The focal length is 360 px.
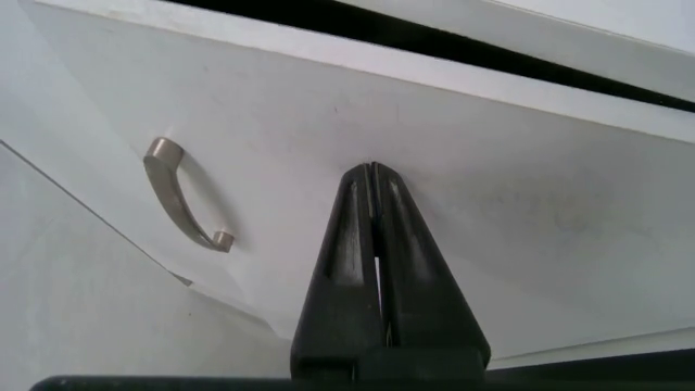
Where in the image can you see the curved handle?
[172,197]

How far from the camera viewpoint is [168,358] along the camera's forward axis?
83.1cm

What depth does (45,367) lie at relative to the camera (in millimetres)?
789

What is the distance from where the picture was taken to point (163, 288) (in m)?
0.89
